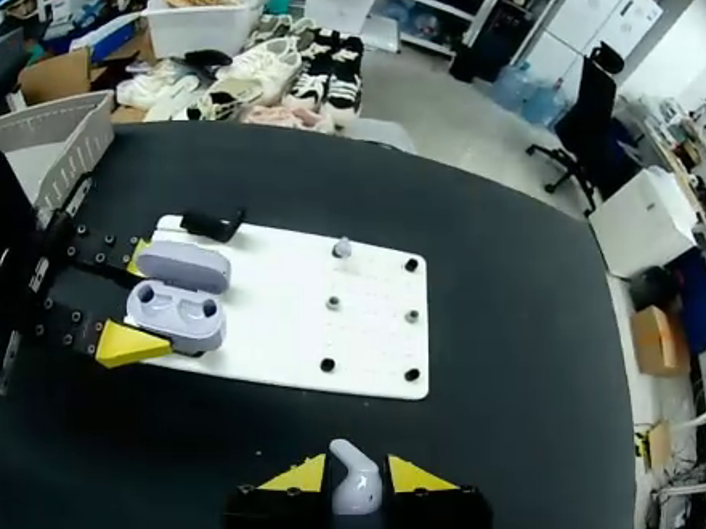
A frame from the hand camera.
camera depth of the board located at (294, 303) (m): 0.314
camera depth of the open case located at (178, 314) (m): 0.138
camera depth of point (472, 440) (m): 0.290
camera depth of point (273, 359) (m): 0.283
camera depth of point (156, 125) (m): 0.421
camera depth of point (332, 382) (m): 0.285
